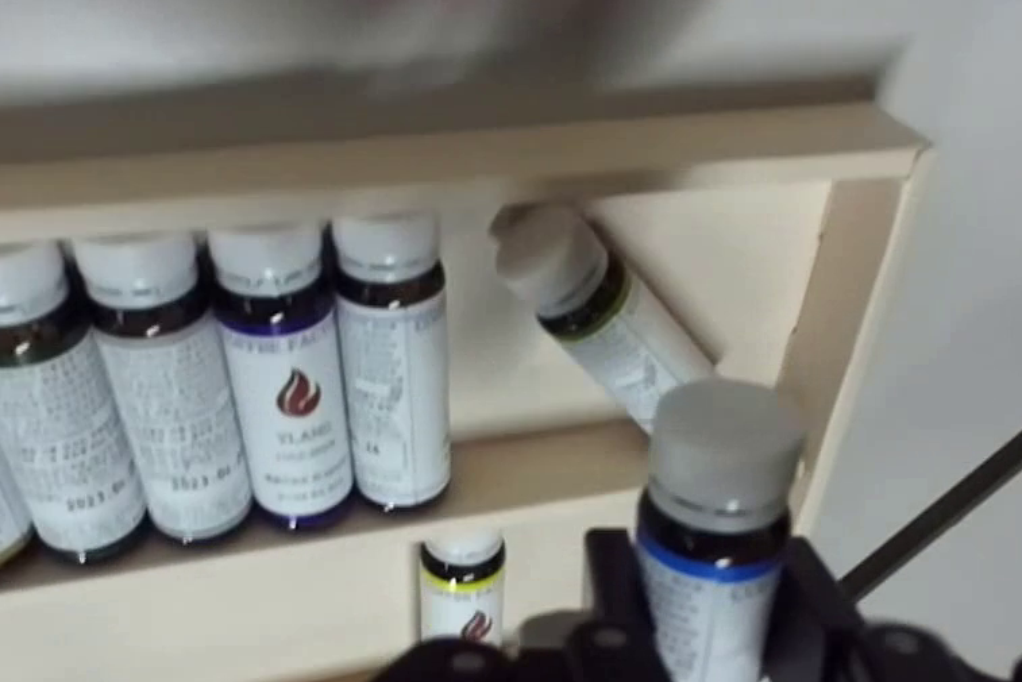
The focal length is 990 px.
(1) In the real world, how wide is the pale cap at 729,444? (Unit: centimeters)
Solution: 2.2 cm.
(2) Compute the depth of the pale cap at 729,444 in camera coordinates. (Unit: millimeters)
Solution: 148 mm.
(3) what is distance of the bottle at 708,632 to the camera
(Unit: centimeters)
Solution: 15.9 cm.
